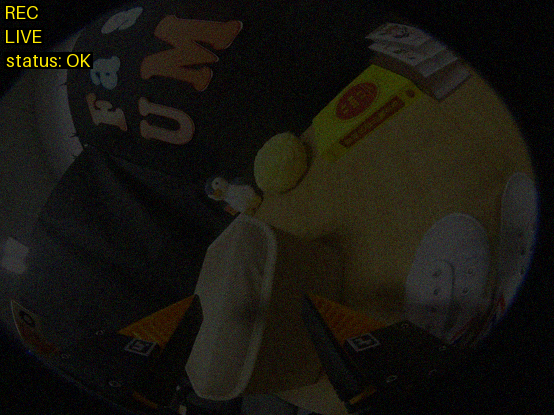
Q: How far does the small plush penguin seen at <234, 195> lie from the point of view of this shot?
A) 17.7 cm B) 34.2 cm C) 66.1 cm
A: C
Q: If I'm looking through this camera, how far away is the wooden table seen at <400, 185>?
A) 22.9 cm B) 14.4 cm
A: A
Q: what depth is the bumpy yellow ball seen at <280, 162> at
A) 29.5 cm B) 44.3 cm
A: B
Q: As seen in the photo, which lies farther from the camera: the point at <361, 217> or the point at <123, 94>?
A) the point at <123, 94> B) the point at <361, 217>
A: A
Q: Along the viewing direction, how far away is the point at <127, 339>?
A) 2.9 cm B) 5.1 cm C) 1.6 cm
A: B
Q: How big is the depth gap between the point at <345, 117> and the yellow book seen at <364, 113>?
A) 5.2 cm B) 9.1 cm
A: A
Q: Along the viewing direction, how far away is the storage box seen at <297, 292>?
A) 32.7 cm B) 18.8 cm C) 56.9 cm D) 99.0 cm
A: B
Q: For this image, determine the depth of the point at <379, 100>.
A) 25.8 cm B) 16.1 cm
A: A
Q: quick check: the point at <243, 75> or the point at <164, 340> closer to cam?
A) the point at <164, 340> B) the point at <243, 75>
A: A
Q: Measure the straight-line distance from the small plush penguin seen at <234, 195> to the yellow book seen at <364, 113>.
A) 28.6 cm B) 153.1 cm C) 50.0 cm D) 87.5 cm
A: C
